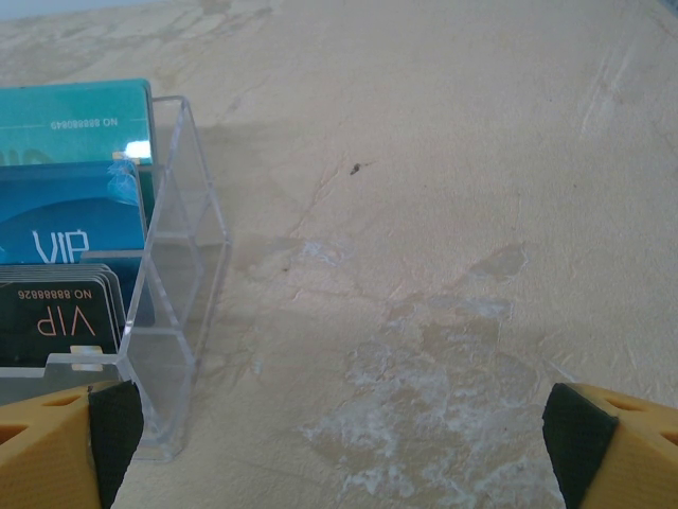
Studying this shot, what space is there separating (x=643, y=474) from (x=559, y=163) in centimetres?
17.5

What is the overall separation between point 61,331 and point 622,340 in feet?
0.634

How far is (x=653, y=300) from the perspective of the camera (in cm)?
16.0

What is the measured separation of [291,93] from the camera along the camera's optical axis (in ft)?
0.878

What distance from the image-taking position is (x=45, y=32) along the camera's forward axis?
36.3 centimetres

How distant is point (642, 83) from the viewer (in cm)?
23.9

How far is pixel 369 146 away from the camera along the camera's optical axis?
23.0cm

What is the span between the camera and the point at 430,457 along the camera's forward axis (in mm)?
135

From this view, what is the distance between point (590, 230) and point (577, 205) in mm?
15

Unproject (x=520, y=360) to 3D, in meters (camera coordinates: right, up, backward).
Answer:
(0.067, -0.039, -0.151)

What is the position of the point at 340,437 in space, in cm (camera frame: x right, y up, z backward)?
(0.1, -6.3, -14.2)

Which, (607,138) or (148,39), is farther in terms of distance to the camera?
(148,39)

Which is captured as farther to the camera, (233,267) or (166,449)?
(233,267)

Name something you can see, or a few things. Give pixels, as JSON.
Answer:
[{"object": "clear holder", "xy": [181, 266]}]

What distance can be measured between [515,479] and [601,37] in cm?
28.1

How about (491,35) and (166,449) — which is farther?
(491,35)

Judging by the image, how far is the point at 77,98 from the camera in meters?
0.157

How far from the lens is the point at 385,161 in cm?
22.1
